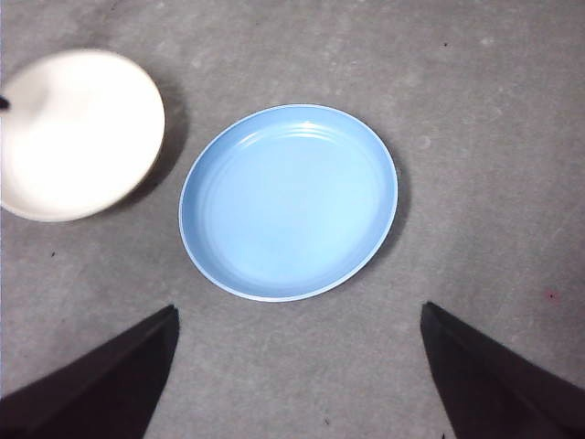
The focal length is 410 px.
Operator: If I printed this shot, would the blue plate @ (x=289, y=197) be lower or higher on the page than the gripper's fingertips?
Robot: higher
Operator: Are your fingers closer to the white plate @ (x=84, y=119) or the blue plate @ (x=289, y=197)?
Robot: the blue plate
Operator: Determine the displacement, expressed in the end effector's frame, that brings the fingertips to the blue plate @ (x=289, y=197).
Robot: 1.0 cm to the left; 5.0 cm down; 26.7 cm forward
